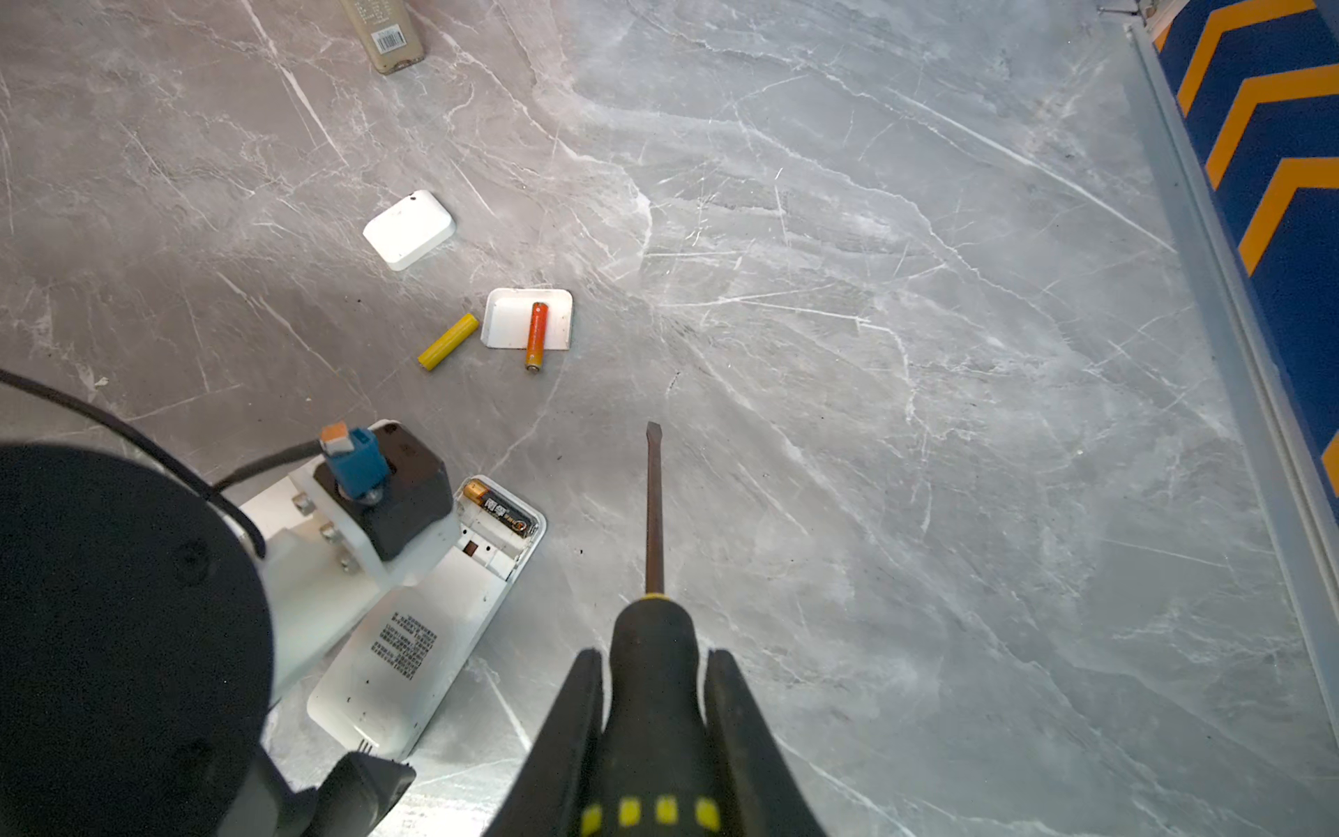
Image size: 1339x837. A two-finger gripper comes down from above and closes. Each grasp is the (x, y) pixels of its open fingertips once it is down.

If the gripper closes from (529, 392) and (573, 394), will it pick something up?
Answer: No

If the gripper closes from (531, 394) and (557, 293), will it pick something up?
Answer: No

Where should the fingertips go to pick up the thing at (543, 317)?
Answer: [[511, 339], [563, 342]]

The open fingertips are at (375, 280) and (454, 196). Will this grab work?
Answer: Yes

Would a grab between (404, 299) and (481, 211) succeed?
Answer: No

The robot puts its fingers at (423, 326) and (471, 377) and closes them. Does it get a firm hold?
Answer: Yes

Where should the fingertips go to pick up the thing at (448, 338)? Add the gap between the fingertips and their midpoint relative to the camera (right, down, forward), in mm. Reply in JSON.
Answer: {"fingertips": [[437, 330], [468, 360]], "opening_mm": 31, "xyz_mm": [-130, -36, 304]}

